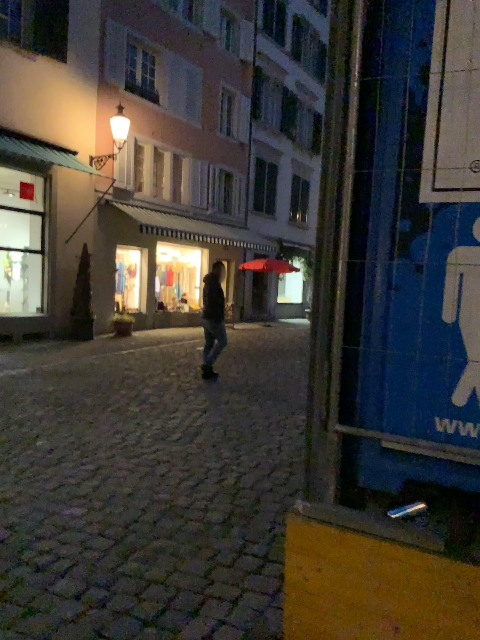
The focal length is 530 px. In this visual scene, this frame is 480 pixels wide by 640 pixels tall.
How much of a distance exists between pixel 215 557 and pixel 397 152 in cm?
202

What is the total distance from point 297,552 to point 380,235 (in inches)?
45.8

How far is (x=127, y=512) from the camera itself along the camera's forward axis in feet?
10.2

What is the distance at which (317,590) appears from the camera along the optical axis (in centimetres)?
185

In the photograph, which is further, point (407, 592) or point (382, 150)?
point (382, 150)

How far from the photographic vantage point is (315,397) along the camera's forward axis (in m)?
1.92

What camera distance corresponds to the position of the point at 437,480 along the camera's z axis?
1.79 m

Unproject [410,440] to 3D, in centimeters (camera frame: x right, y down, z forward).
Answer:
(59, 44, 183)

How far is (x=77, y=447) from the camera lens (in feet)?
14.0

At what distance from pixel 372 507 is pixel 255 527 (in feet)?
3.80

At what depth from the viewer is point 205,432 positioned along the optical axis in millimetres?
4684

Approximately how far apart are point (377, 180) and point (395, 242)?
0.24 metres

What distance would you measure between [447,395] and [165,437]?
3.17m

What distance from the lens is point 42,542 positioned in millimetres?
2768

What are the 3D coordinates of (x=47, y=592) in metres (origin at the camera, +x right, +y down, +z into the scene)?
(-0.84, 1.22, 2.31)

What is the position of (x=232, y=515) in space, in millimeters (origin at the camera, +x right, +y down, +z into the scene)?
(-38, 1161, 3047)

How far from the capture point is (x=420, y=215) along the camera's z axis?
1.80 meters

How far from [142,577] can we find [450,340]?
5.68 ft

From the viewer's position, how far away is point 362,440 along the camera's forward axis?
190 cm
